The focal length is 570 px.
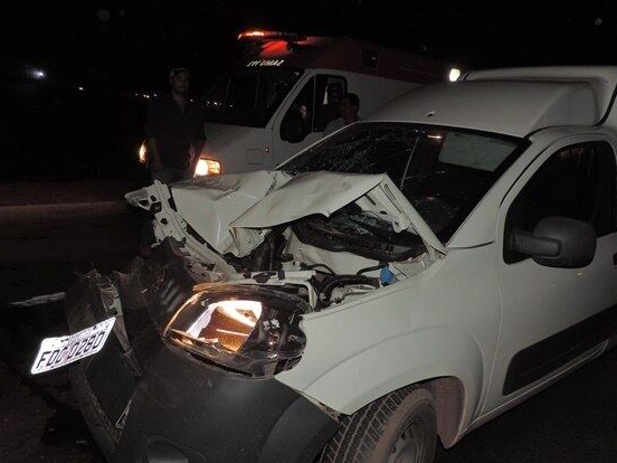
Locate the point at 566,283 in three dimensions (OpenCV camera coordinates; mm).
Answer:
(1271, 256, 2817)

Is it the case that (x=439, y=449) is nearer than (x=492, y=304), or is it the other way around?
(x=492, y=304)

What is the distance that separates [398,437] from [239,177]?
5.81 feet

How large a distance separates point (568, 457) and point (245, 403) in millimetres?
2130

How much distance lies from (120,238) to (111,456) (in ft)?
16.4

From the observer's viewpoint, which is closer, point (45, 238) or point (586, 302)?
point (586, 302)

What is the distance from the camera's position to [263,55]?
7.54 m

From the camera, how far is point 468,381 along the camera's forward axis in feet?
7.96

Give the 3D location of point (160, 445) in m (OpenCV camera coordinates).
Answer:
(-0.53, 0.76, 2.03)

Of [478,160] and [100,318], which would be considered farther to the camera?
[478,160]

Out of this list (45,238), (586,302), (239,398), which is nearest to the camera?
(239,398)

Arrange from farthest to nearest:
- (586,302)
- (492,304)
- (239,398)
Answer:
(586,302), (492,304), (239,398)

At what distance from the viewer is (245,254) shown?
302 cm

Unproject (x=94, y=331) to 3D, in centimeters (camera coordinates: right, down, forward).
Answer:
(-92, 43, 248)

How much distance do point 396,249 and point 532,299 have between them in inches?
27.2

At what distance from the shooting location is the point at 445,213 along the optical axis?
288 centimetres

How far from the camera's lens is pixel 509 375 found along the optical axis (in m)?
2.66

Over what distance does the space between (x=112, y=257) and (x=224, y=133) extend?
1905 millimetres

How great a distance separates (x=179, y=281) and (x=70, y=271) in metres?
3.50

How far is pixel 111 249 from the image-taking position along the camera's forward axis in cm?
632

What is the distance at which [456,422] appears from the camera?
2.56 metres

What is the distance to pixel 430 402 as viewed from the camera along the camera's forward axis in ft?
7.76

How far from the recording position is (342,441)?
2.14 m
